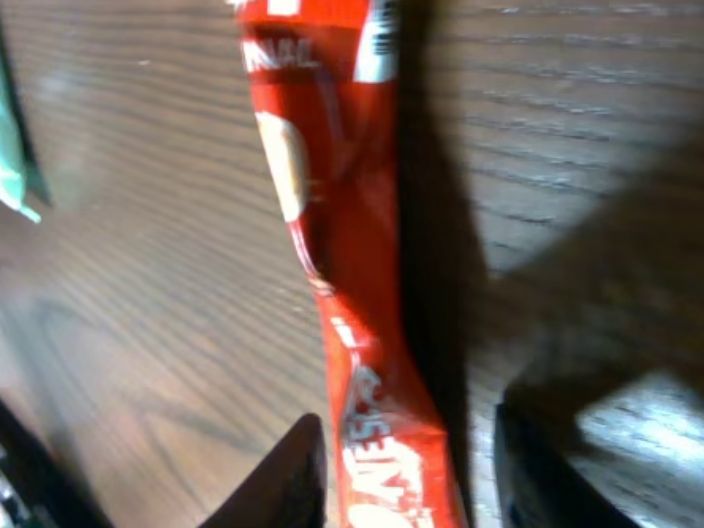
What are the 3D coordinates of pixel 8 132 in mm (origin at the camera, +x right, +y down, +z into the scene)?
(-132, -51, 212)

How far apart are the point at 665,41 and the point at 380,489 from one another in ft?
0.276

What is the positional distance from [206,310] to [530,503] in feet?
0.381

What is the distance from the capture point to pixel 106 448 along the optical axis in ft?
0.992

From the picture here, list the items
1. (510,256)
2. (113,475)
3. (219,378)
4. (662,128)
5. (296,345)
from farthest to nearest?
(113,475) → (219,378) → (296,345) → (510,256) → (662,128)

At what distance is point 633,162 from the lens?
0.209 ft

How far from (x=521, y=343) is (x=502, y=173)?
29 mm

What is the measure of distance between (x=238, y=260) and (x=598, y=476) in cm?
9.8

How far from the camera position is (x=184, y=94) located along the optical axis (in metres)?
0.131

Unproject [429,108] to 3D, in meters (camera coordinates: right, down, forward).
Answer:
(0.013, -0.025, 0.083)

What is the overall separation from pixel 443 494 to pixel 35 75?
19.5cm

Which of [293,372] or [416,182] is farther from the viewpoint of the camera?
[293,372]

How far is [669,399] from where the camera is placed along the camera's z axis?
0.229 feet

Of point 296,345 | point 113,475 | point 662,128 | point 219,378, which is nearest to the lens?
point 662,128

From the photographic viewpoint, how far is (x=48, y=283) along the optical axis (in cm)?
27.0

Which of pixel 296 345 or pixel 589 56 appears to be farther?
pixel 296 345

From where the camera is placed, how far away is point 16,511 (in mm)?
428

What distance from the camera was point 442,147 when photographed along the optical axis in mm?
84

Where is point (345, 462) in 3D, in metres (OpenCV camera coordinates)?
(-0.001, 0.037, 0.095)

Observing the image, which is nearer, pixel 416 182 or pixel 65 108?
pixel 416 182

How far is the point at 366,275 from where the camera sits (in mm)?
84

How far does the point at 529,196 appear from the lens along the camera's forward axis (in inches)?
2.97
